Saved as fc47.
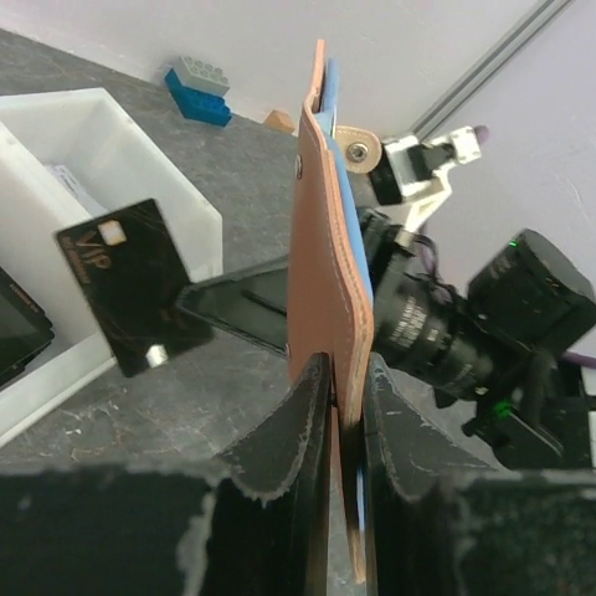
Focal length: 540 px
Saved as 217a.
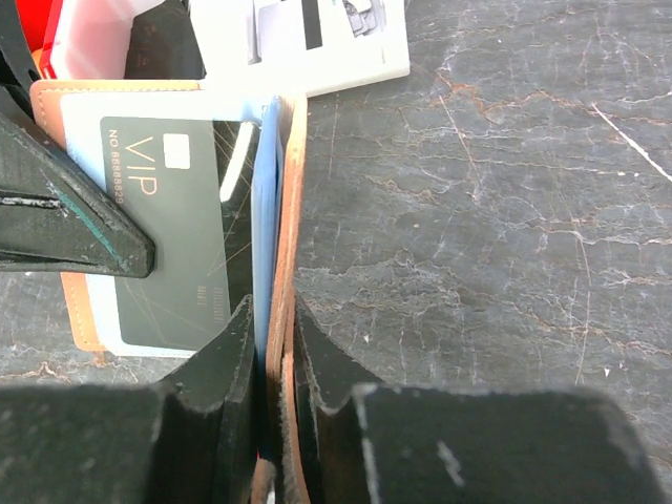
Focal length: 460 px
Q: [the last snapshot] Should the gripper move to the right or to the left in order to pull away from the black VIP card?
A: Right.
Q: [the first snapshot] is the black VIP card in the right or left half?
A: Left.
